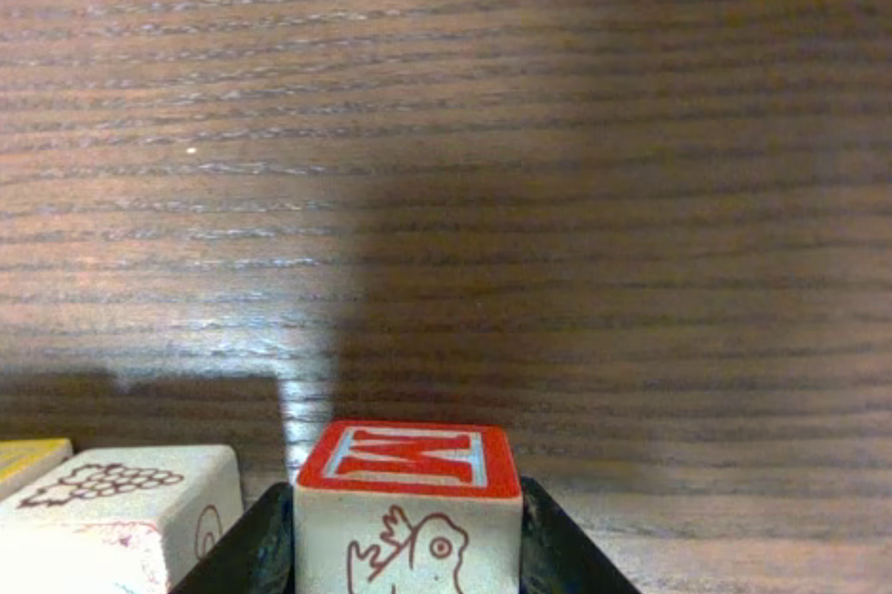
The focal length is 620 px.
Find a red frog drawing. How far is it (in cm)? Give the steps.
Location: (406, 593)
Edge pixels: (349, 579), (459, 579)
Size in the image = 459 - 349 = 110 px
Actual size: about 1.4 cm
Distance = focal length * actual size / size in the image = 620 * 1.4 / 110 = 7.9 cm
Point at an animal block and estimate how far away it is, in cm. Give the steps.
Location: (409, 492)
Edge pixels: (295, 536), (520, 536)
Size in the image = 520 - 295 = 225 px
Actual size: about 2.9 cm
Distance = focal length * actual size / size in the image = 620 * 2.9 / 225 = 8.0 cm
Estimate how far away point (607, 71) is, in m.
0.099
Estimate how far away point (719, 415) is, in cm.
10.3
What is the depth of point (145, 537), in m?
0.082
